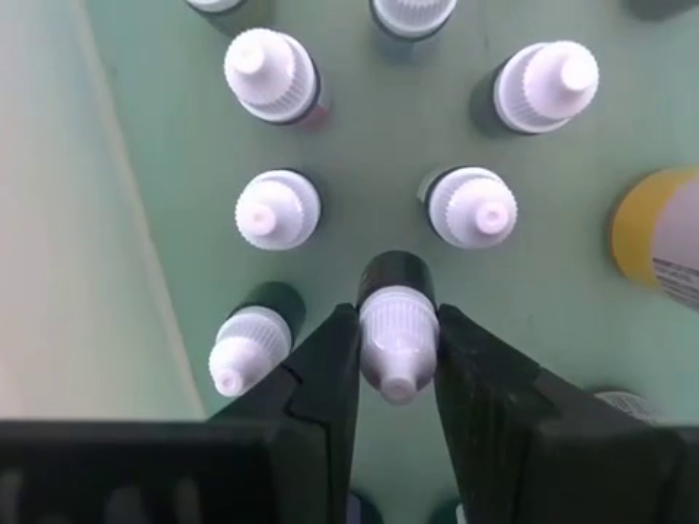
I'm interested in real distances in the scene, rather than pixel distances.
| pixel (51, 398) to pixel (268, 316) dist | 9.0 centimeters |
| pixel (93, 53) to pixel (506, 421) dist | 14.8 centimeters |
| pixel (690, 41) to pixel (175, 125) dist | 15.6 centimeters |
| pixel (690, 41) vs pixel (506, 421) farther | pixel (690, 41) |
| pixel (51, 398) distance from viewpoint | 15.8 centimeters |
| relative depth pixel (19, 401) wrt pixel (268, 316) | 3.0 centimeters |
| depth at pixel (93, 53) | 13.8 centimeters |
